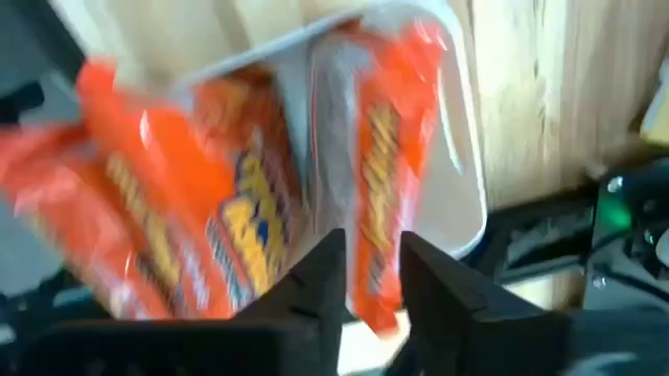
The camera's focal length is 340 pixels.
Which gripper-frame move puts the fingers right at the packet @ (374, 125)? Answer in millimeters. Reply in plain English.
The fingertips need to go 1 millimetre to the right, 36 millimetres up and 17 millimetres forward.

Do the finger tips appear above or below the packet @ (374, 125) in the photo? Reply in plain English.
The finger tips appear below the packet @ (374, 125) in the photo.

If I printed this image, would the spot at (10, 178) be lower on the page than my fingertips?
No.

